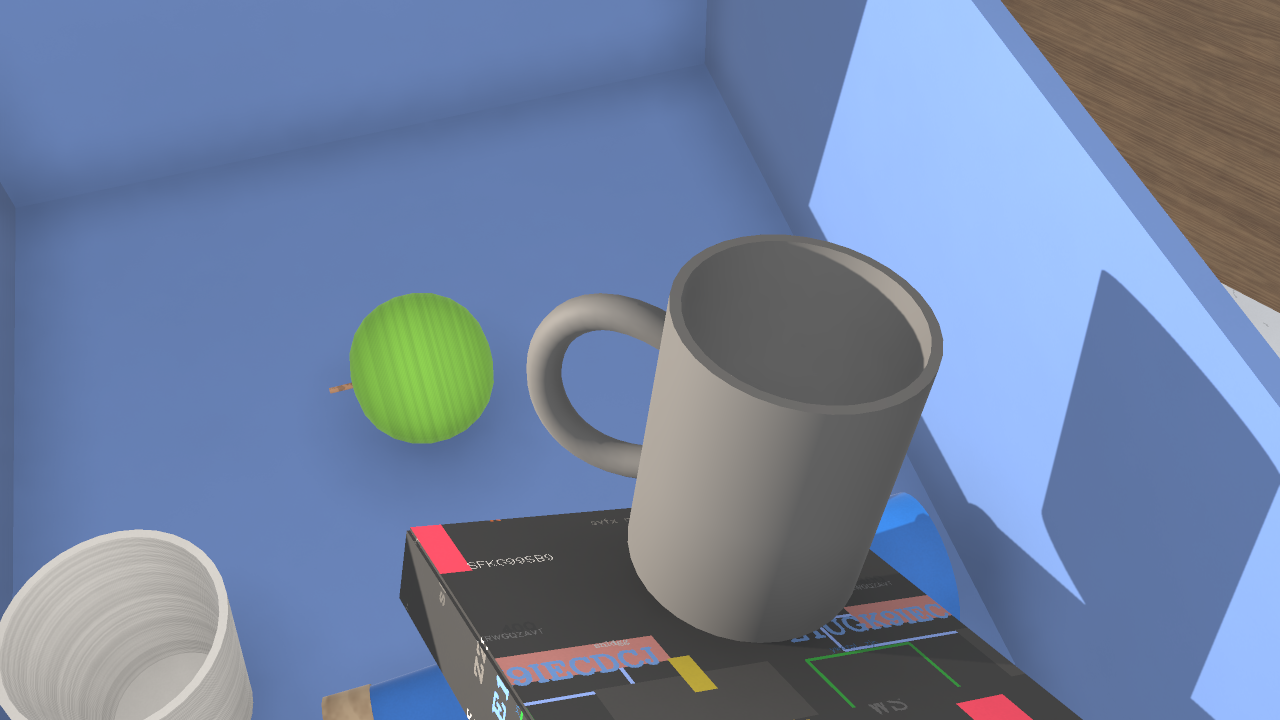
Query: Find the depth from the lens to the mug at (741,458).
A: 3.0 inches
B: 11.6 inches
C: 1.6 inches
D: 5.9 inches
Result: B
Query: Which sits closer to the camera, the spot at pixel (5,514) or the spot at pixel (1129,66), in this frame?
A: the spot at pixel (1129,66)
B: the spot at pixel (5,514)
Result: B
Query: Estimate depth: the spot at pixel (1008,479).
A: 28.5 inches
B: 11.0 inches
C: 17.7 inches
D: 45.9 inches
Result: C
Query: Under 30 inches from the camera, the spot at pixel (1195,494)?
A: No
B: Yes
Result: B
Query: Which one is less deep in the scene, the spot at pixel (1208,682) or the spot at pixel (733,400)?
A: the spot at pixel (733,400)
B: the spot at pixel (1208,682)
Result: A
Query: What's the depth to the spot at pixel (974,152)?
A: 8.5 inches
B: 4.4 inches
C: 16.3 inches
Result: C
